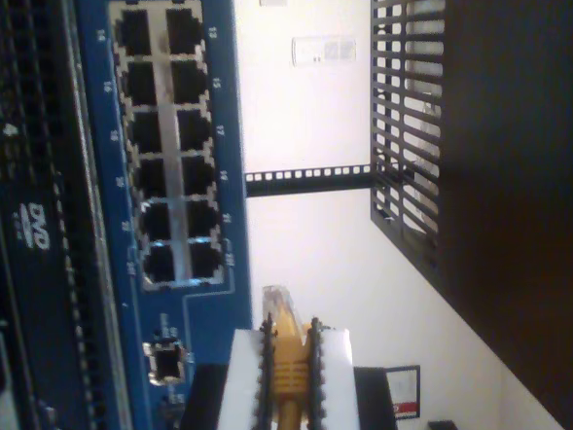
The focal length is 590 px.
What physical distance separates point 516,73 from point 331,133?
7.670ft

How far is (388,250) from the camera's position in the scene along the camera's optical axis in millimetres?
3366

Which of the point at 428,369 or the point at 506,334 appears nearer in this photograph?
the point at 506,334

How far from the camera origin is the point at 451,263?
1.366ft

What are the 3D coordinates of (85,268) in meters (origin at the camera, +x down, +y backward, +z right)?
(0.016, -0.177, -0.059)

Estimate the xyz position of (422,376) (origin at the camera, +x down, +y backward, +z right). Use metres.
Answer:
(1.002, -3.689, 0.847)

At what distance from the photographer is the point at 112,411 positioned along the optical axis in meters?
0.195

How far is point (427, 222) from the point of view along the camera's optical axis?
0.463 meters

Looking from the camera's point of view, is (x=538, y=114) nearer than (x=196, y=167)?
No

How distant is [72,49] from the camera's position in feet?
0.528

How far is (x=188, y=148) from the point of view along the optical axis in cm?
18.1

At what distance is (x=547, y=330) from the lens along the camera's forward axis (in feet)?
0.991

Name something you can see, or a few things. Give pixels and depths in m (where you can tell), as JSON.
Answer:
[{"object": "blue network switch", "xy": [227, 129], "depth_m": 0.181}, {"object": "cable", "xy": [288, 357]}]

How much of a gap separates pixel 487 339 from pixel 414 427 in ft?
12.116

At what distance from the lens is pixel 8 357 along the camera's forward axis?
18.1 cm

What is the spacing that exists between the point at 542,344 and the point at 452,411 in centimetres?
378.7

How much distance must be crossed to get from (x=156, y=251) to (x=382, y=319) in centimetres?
343.7

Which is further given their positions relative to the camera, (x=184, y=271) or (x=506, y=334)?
(x=506, y=334)
